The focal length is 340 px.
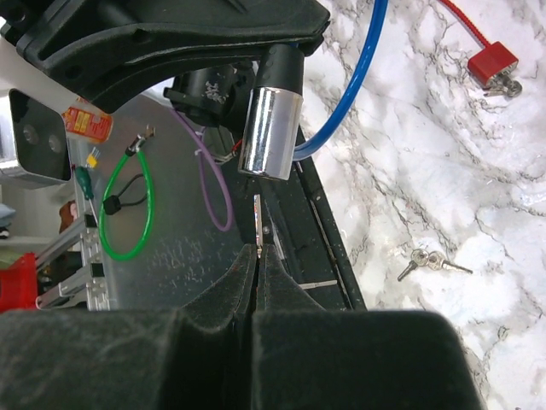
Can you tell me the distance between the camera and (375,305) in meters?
0.39

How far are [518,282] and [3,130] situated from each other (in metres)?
0.41

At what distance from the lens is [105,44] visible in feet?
0.45

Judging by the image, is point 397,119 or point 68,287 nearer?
point 397,119

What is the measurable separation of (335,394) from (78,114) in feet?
2.65

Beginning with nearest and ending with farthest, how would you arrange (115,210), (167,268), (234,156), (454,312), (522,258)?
1. (522,258)
2. (454,312)
3. (234,156)
4. (167,268)
5. (115,210)

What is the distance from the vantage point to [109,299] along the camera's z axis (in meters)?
0.70

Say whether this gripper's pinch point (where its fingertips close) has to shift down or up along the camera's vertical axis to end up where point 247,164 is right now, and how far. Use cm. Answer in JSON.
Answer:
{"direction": "up", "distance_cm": 3.9}

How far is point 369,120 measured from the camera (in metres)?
0.42

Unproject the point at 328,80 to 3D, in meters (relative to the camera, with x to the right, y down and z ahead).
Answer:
(0.074, -0.173, 0.459)

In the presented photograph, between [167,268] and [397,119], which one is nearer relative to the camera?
[397,119]

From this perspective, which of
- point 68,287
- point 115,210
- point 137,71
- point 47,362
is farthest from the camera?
point 68,287

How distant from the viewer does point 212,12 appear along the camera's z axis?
0.15 metres

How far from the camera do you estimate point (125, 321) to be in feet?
0.11

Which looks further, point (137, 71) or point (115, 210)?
point (115, 210)

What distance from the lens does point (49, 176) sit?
17.1cm

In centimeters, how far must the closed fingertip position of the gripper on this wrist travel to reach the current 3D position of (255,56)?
9.4

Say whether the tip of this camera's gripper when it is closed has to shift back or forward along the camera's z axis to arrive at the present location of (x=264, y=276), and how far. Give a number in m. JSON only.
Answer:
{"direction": "back", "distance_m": 0.047}

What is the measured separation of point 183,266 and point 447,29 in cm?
51.0

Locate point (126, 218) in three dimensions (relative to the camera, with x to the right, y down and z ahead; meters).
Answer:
(-0.306, 0.024, 0.687)

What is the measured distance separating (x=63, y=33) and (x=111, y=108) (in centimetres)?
5.0

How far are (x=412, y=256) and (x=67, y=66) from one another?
35.5 cm

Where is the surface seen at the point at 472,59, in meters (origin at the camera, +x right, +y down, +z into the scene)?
(0.204, -0.152, 0.342)

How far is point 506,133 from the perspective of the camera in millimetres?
336

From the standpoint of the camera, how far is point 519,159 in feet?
1.07

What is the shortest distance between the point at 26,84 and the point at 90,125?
638mm

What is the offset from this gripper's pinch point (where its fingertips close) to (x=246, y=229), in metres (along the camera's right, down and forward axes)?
(-0.037, 0.014, 0.359)
